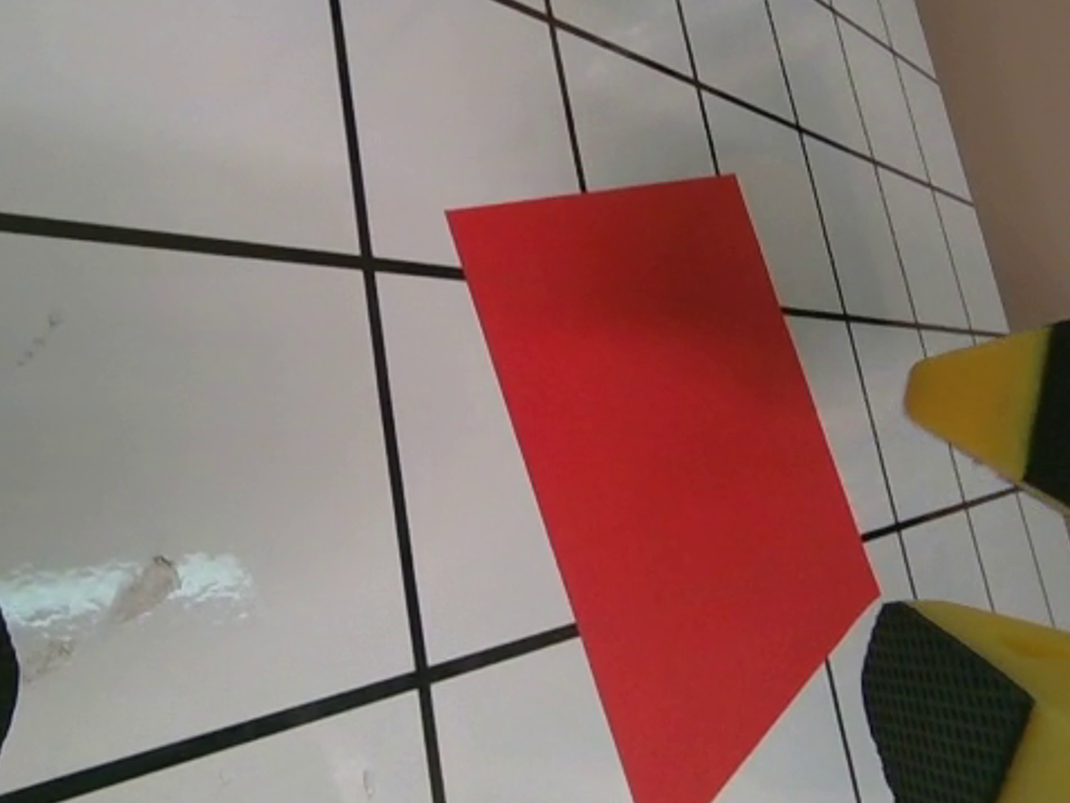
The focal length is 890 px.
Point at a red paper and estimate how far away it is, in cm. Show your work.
Pixel: (716, 575)
Endpoints: (594, 193), (766, 729)
Size in the image = √((766 - 594)² + (729 - 193)²) = 563 px
Physical size ≈ 18.8 cm
Distance from the camera = focal length × physical size / size in the image = 890 × 18.8 / 563 = 29.7 cm
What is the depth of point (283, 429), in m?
0.196
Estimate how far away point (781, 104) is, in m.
0.445
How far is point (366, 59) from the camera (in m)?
0.245
